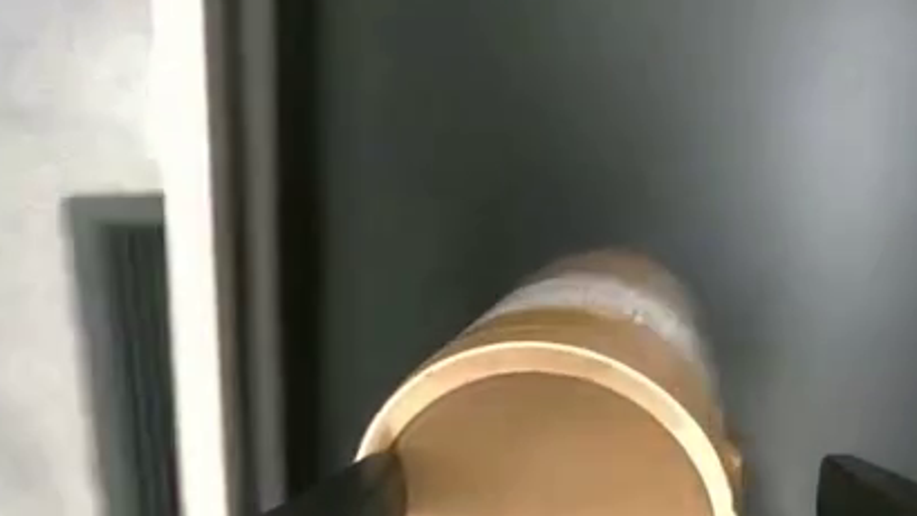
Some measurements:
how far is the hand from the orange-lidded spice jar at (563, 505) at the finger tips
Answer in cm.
1.0 cm
